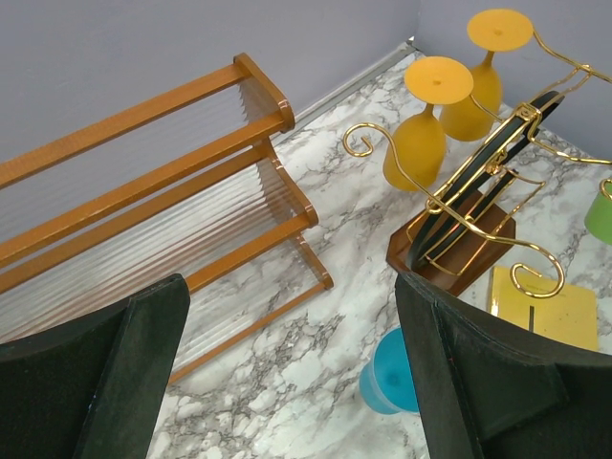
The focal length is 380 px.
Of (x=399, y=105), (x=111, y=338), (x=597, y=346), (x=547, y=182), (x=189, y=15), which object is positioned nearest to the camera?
(x=111, y=338)

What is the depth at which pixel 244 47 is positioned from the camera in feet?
1.89

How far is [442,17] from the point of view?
80.2 centimetres

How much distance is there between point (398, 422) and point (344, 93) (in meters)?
0.63

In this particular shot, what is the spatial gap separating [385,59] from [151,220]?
2.010ft

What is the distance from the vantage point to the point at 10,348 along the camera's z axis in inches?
2.99

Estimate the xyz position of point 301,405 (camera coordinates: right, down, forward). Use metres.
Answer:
(-0.011, 0.234, 0.509)

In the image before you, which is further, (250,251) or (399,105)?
(399,105)

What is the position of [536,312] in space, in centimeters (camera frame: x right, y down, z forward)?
(33.5, 11.4, 54.6)

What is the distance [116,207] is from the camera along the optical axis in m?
0.32

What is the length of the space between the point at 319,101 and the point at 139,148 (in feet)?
1.34

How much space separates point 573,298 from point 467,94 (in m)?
0.37

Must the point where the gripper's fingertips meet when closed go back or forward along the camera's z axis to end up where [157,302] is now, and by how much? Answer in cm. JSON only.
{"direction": "back", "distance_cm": 3.1}

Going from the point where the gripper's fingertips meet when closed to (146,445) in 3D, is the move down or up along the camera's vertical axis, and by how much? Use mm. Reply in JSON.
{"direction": "down", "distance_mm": 44}

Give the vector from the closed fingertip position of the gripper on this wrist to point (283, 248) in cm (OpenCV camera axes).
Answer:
(-3.6, 0.4, 47.3)

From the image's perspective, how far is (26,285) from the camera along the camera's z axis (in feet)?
1.93

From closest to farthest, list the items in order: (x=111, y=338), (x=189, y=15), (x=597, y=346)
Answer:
(x=111, y=338) < (x=189, y=15) < (x=597, y=346)

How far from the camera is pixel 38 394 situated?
6.6 centimetres

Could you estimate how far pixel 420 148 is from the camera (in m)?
0.48

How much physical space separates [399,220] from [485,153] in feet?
0.95

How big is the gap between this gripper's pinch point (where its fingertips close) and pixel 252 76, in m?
0.29

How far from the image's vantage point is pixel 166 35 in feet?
1.58

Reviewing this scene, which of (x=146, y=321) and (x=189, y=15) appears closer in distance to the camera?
(x=146, y=321)

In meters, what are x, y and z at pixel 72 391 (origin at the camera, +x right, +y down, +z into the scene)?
(-0.048, 0.032, 0.076)

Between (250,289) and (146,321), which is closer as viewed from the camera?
(146,321)

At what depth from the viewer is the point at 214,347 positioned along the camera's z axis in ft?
1.80

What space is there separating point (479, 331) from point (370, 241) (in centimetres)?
54.2
